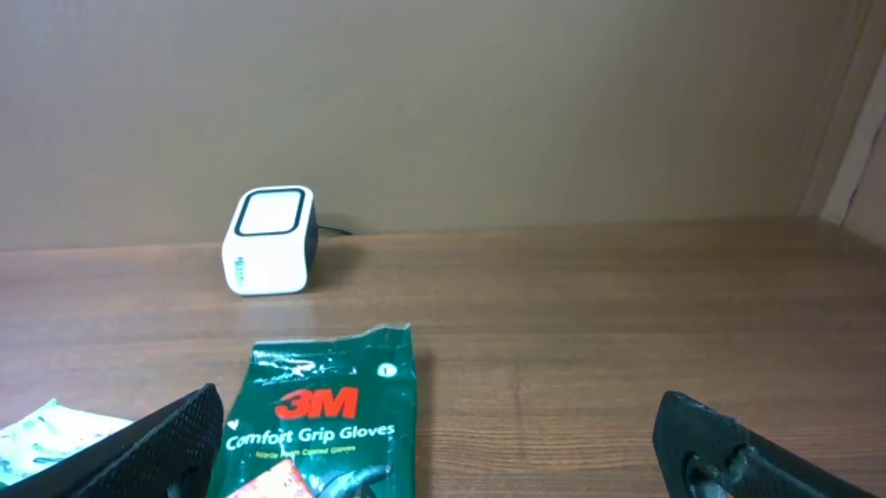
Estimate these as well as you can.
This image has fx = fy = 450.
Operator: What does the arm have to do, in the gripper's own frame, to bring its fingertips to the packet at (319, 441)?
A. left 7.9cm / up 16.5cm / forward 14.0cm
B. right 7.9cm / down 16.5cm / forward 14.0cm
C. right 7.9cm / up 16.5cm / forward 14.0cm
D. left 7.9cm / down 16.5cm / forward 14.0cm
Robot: D
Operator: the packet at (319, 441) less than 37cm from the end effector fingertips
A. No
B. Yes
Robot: B
